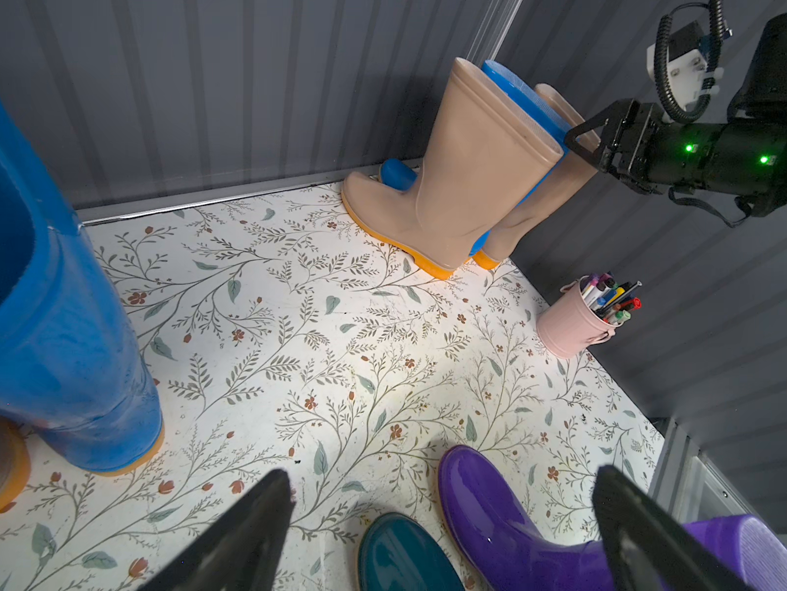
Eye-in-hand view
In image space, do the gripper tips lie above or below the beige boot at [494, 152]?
below
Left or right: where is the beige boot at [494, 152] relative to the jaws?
right
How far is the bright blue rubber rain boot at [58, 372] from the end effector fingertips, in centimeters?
about 16.6 cm
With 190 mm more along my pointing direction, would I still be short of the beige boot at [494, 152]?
yes
